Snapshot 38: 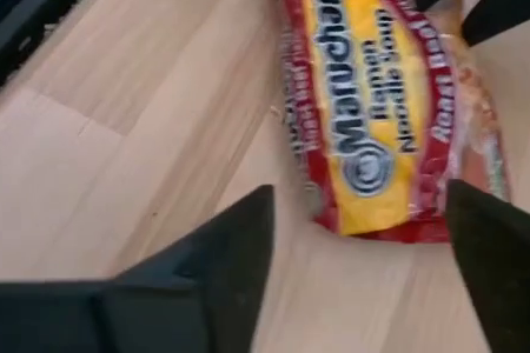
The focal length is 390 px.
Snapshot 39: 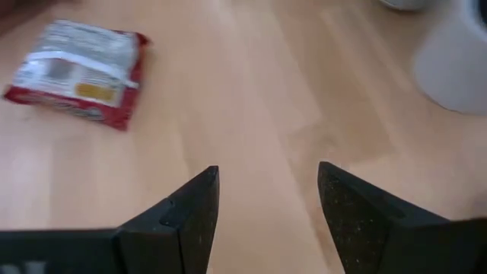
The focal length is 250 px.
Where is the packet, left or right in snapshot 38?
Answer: right
